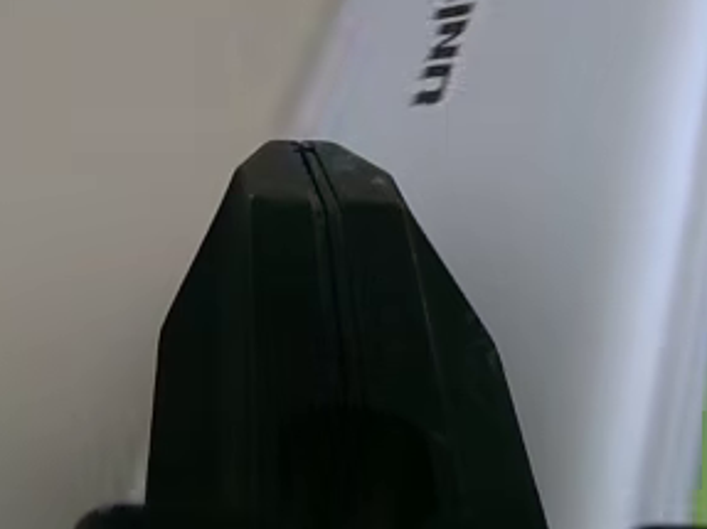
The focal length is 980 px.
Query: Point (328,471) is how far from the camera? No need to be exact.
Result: approx. 73 millimetres
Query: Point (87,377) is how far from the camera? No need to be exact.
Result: approx. 175 millimetres
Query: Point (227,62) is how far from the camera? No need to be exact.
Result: approx. 204 millimetres
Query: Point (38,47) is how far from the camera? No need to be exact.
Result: approx. 206 millimetres
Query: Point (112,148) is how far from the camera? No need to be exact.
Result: approx. 195 millimetres
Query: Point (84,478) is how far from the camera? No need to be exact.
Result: approx. 168 millimetres
